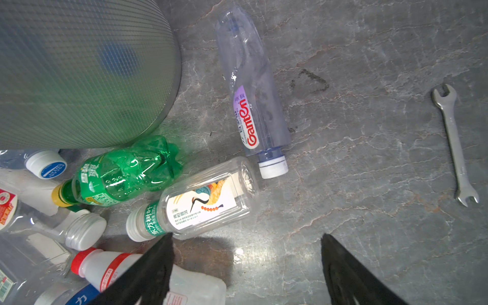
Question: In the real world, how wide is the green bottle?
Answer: 5.6 centimetres

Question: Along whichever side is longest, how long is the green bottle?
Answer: 16.0 centimetres

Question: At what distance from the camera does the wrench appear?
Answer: 20.6 centimetres

